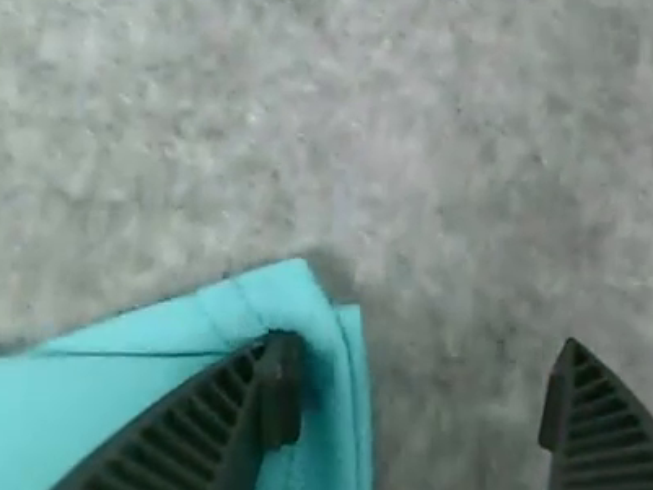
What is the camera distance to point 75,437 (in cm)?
12.1

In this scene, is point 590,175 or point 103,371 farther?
point 590,175

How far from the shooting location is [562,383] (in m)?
0.114

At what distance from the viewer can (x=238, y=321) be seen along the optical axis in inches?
5.08

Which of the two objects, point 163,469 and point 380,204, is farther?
point 380,204

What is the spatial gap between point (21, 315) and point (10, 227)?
0.62 inches

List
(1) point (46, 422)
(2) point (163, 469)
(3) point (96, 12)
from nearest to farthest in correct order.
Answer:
(2) point (163, 469)
(1) point (46, 422)
(3) point (96, 12)

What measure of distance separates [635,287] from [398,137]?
0.058 metres

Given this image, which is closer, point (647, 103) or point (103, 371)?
point (103, 371)

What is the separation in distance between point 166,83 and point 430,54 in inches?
2.13

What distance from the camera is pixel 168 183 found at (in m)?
0.138

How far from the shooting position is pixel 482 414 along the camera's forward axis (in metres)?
0.140

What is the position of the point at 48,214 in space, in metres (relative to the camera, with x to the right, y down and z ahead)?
(-0.050, -0.006, 0.134)

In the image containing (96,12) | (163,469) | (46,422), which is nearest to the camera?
(163,469)

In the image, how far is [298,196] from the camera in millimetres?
142

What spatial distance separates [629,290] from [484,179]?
0.123 ft

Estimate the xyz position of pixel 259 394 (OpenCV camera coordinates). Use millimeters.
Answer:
(-10, 23, 114)

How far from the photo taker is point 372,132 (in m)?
0.147

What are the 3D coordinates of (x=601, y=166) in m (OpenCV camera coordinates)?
(0.058, -0.017, 0.154)

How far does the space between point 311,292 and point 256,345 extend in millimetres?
16

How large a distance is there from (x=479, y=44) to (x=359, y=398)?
79 mm

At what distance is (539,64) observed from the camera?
6.13 inches

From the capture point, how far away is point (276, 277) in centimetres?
13.2
